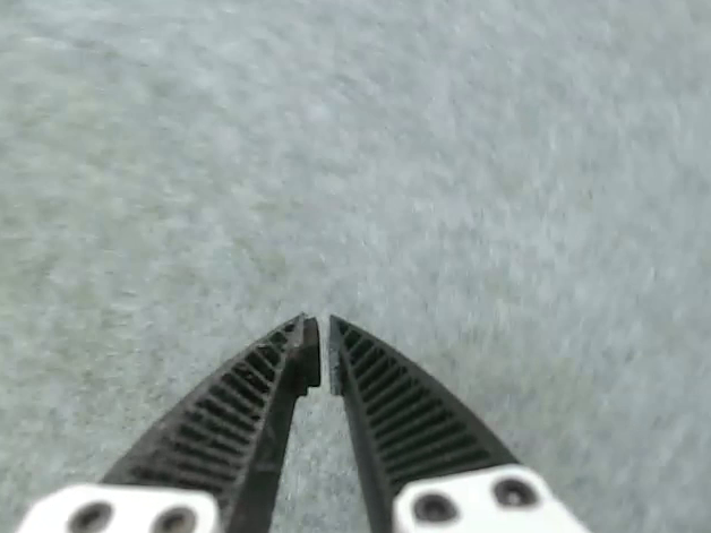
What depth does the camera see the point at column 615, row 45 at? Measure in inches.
13.1 inches
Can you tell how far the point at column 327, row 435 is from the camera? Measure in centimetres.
19.6 centimetres
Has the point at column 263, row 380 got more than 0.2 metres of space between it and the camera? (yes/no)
no
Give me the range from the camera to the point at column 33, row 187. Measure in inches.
7.5 inches
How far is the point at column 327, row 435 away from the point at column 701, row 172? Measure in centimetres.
28.2 centimetres
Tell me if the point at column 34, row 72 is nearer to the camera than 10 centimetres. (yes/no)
no
